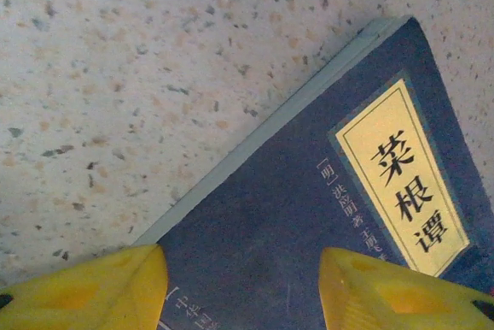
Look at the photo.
If a conveyor moved the book sideways until it reached the gripper, would it carry the book right or left in the camera image?
=> left
Would the book have to move rightward in the picture to reach its centre?
=> no
